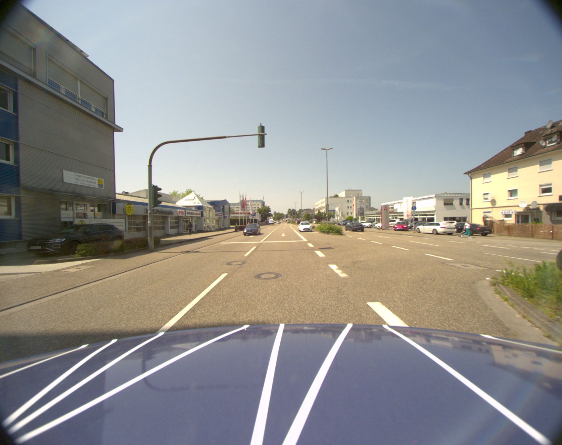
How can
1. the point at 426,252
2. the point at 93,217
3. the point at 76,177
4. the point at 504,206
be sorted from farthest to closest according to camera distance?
the point at 504,206 > the point at 93,217 > the point at 76,177 > the point at 426,252

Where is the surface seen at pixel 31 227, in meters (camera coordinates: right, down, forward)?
(-14.54, 0.31, 11.78)

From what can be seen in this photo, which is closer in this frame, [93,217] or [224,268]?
[224,268]

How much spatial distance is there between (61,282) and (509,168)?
143 ft

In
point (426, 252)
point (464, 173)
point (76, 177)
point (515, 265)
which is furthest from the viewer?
point (464, 173)

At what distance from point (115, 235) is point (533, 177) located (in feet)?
141

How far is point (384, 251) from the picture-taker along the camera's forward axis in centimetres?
1033

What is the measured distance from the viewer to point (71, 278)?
20.3ft

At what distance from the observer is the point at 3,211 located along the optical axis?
36.3ft

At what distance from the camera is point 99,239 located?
11577 mm

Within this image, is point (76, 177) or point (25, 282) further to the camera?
point (76, 177)

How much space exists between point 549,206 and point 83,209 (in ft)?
149

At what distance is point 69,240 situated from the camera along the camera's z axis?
32.9 ft

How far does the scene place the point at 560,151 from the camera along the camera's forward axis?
2175 cm

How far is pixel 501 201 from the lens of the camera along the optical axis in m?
27.9

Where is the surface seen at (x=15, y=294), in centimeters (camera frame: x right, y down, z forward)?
(-632, 171, 481)

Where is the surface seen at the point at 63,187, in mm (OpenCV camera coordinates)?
(-14565, -2314, 13525)

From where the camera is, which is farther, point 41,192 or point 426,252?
point 41,192

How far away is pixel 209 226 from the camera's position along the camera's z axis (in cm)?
3534

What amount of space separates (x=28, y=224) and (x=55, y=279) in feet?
31.8

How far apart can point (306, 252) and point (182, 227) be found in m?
24.8

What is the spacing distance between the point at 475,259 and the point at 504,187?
2993cm

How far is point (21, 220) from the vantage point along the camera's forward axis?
446 inches
